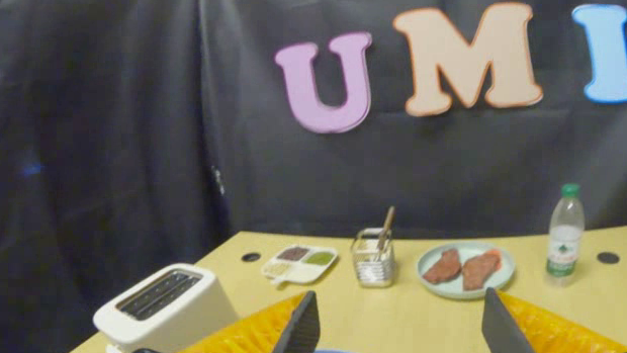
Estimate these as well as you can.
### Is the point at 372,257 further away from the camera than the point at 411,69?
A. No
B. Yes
A. No

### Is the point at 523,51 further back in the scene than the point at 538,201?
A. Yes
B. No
B. No

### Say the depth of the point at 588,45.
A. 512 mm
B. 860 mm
A. 512 mm

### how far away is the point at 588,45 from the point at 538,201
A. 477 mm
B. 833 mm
A. 477 mm

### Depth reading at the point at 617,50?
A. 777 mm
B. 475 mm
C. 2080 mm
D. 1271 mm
B. 475 mm

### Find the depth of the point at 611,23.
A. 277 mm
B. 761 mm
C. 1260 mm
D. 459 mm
D. 459 mm

